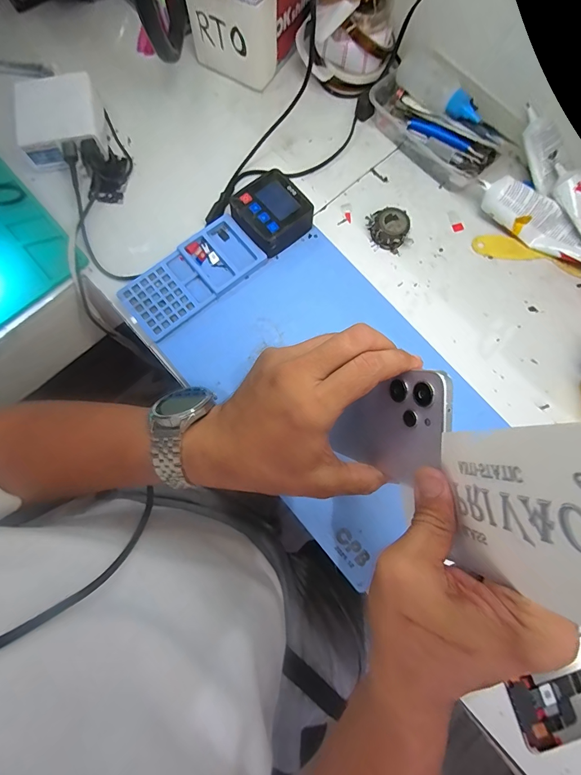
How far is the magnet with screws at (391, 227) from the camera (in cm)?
41.5
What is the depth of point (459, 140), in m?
0.402
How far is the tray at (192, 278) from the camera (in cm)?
39.7
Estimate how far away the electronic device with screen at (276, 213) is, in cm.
40.3
